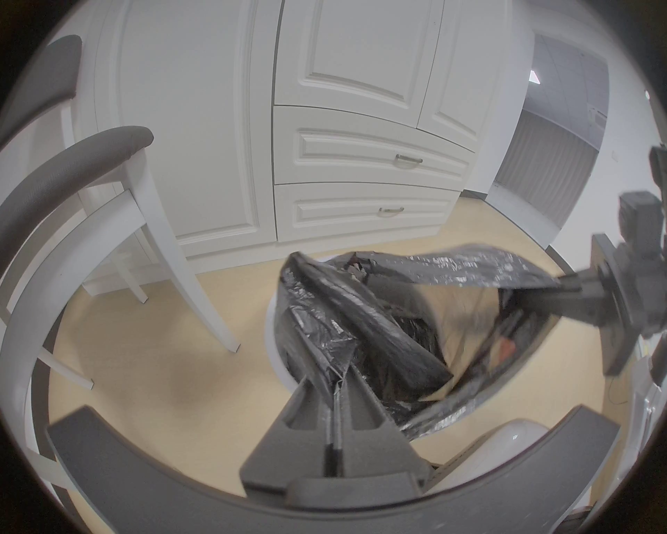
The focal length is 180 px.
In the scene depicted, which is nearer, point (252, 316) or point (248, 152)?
point (248, 152)

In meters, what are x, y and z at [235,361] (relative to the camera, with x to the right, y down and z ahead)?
(-0.226, 0.216, 0.356)

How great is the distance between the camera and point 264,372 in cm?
35.3

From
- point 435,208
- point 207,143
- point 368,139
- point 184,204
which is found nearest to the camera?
point 207,143

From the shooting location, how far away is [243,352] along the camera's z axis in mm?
375

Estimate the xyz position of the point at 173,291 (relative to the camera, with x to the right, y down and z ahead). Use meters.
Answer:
(-0.496, 0.076, 0.443)

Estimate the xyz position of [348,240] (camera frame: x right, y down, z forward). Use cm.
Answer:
(5.7, -10.0, 65.9)

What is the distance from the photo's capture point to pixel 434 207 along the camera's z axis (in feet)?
2.268

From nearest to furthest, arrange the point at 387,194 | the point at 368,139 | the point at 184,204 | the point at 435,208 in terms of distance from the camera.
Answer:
the point at 184,204, the point at 368,139, the point at 387,194, the point at 435,208

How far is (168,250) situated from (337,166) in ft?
1.365

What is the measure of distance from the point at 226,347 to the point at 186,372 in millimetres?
127

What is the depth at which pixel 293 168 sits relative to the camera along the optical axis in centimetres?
39.9

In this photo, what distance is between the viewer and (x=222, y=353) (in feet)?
1.188

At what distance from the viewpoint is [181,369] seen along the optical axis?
1.018 ft

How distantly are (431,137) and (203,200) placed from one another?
26.51 inches

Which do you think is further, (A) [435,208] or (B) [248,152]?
(A) [435,208]

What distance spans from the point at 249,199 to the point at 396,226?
1.774 feet

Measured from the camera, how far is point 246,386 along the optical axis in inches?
12.71

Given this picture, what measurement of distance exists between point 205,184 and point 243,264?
283mm

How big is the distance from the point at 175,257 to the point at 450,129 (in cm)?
78.4

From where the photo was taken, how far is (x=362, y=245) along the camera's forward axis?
0.712 m

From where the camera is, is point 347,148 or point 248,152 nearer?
point 248,152

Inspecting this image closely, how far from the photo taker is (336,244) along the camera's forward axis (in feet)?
2.140
